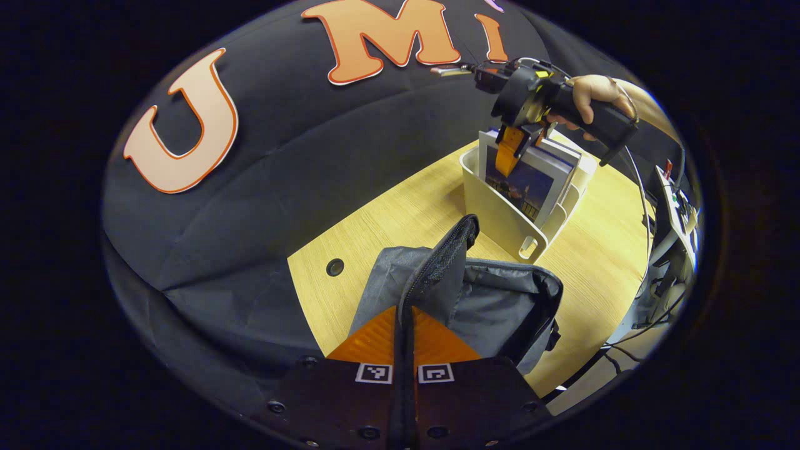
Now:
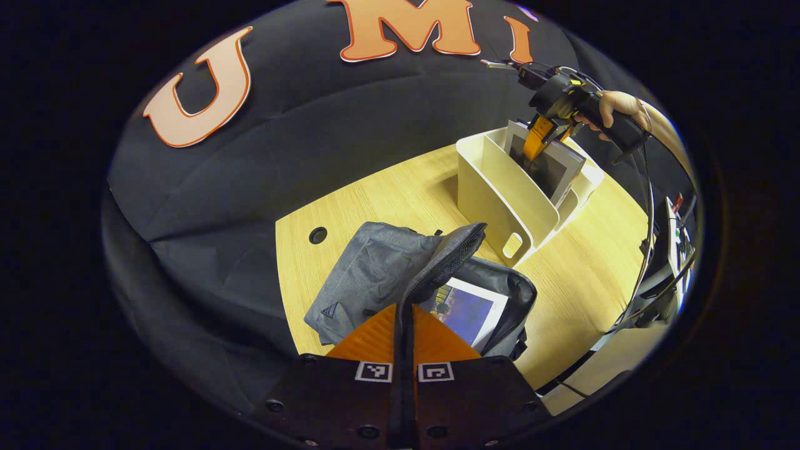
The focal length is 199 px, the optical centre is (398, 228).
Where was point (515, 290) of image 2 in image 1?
[543, 286]
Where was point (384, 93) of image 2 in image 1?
[376, 115]
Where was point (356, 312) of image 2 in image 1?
hidden
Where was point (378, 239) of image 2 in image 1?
[400, 263]
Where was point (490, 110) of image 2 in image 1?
[477, 116]
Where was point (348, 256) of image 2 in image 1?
[374, 285]
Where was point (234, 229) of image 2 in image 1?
[246, 270]
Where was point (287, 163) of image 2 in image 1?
[291, 199]
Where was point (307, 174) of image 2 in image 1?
[313, 206]
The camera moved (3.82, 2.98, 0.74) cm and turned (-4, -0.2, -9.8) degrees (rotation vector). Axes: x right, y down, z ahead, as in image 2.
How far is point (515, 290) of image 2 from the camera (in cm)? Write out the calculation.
Same point in image 1: (543, 286)
Lens distortion: too large to triangulate
Depth by eye: about 29.9 cm
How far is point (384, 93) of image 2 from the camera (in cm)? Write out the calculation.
Same point in image 1: (376, 115)
Lens distortion: too large to triangulate
Depth by eye: about 37.1 cm
